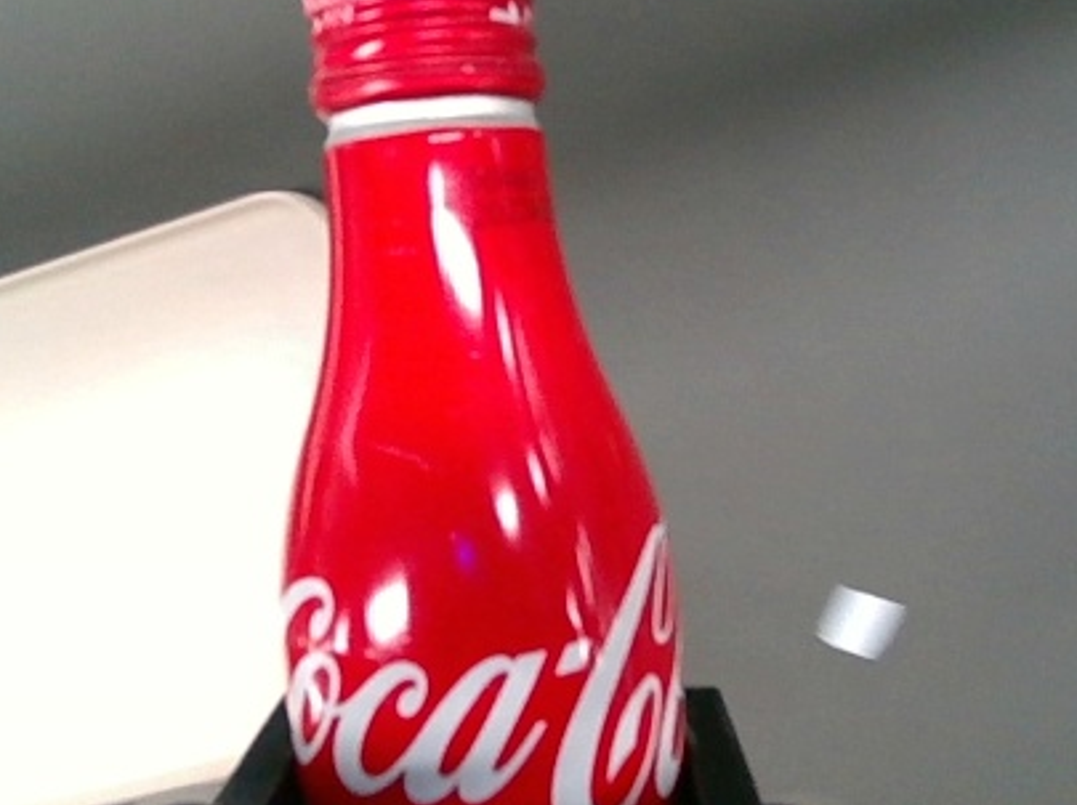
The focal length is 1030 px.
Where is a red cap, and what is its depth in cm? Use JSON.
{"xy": [413, 22], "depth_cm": 11.2}
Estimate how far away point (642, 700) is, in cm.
11.6
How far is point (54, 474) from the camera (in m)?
0.502
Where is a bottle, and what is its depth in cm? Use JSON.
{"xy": [482, 654], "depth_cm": 10.8}
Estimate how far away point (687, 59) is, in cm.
44.0
